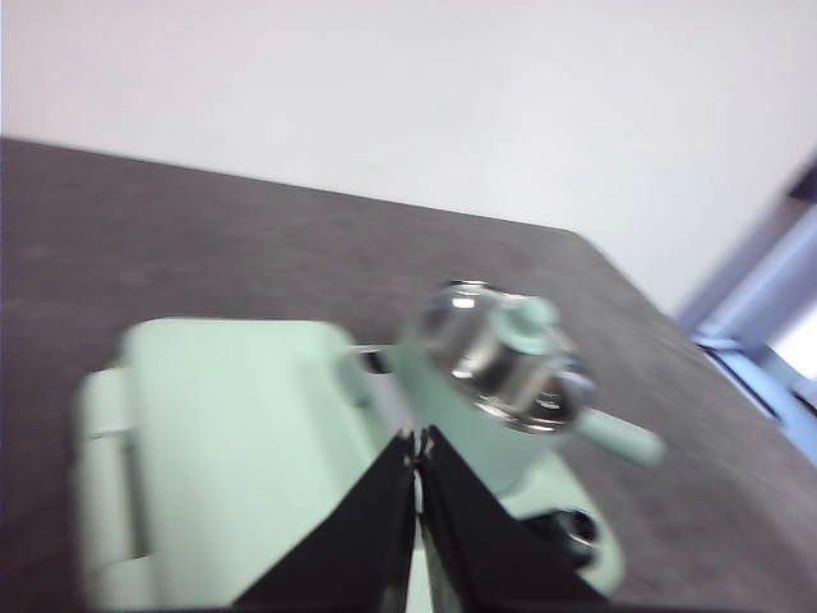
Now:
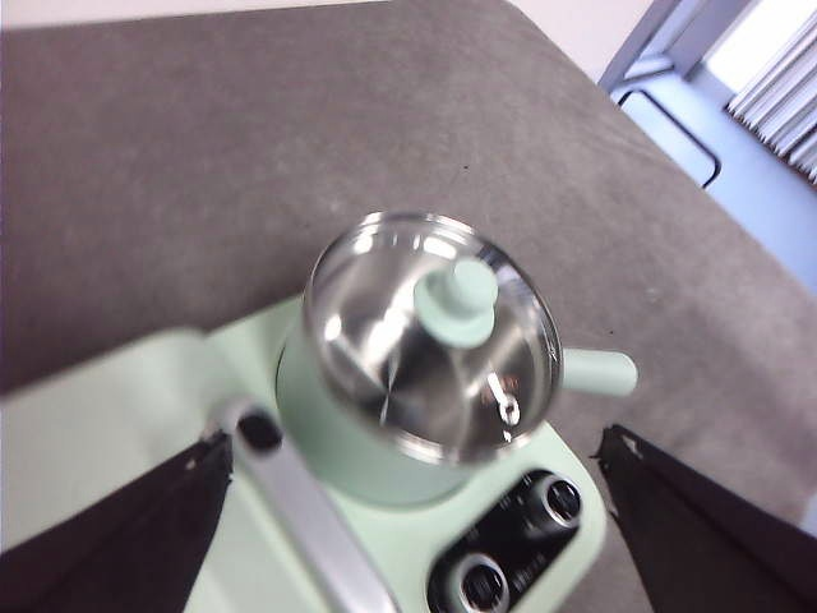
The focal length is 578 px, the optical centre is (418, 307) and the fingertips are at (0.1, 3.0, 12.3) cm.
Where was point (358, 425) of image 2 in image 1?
[445, 382]
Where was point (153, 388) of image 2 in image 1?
[303, 343]
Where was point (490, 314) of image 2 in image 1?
[546, 338]
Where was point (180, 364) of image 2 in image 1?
[321, 336]
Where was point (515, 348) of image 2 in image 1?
[561, 369]
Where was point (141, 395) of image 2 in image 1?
[294, 343]
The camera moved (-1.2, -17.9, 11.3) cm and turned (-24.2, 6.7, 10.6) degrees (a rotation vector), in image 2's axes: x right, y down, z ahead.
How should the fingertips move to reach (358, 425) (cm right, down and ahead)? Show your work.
Same point in image 1: (445, 382)
Lens distortion: small
Corrected for the turn = (445, 382) rotated by (24.2, -6.7, -10.6) degrees = (367, 133)
Shift in y = 133 − 425 = -292 px
Pixels from centre = 133 − 307 = -174 px
Depth = (focal length × move down − pixels from centre × move ahead) / shift = (578 × (-17.9) − (-174) × 11.3) / (-292) = (-10346.2 − (-1966.2)) / (-292) = -8380 / (-292) = 28.7 cm
Right of the camera = (x − centre x) × depth / focal length = (358 − 418) × 28.7 / 578 = -3.0 cm
Down from the camera = (y − centre y) × depth / focal length = (425 − 307) × 28.7 / 578 = 5.9 cm
From the fingertips = (right, down, depth) − fingertips = (-3.0, 5.9, 28.7) − (0.1, 3.0, 12.3) = (-3.1, 2.9, 16.4) cm
Between the fingers? no
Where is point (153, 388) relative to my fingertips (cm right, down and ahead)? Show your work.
Same point in image 1: (303, 343)
Lens distortion: small
Corrected for the turn = (303, 343) rotated by (24.2, -6.7, -10.6) degrees = (206, 118)
Shift in y = 118 − 388 = -270 px
Pixels from centre = 118 − 307 = -189 px
Depth = (focal length × move down − pixels from centre × move ahead) / shift = (578 × (-17.9) − (-189) × 11.3) / (-270) = (-10346.2 − (-2135.7)) / (-270) = -8210.5 / (-270) = 30.4 cm
Right of the camera ≈ -13.8 cm
Down from the camera ≈ 4.2 cm
From the fingertips = (right, down, depth) − fingertips = (-13.8, 4.2, 30.4) − (0.1, 3.0, 12.3) = (-13.9, 1.2, 18.1) cm
Between the fingers? no
